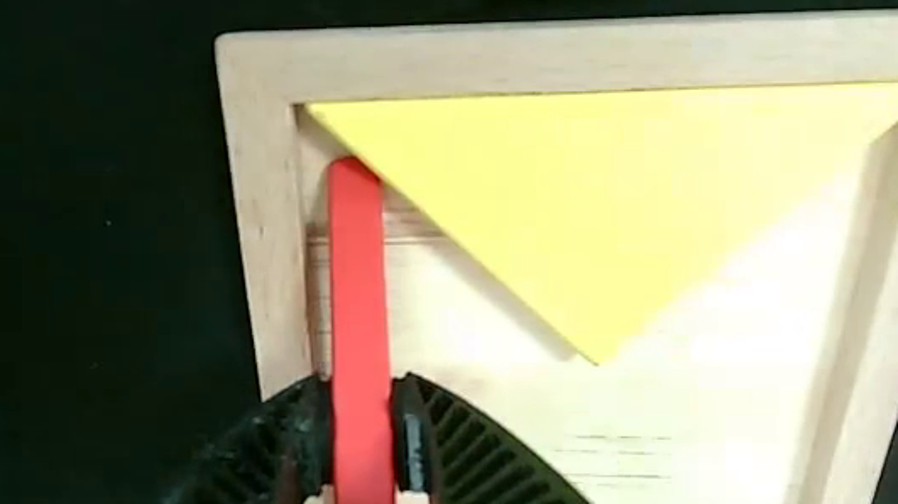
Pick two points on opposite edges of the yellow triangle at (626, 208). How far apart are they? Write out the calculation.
True size ≈ 4.5 cm
Edge pixels: (621, 92), (632, 337)
Size in the image = √((632 − 621)² + (337 − 92)²) = 245 px
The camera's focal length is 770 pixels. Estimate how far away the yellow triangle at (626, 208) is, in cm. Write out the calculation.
Depth = focal length × true size / size in the image = 770 × 4.5 / 245 = 14.1 cm
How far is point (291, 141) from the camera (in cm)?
12.6
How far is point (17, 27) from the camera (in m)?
0.12
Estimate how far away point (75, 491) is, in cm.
16.1
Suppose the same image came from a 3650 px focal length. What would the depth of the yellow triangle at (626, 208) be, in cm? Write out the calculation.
Depth = focal length × true size / size in the image = 3650 × 4.5 / 245 = 67.0 cm
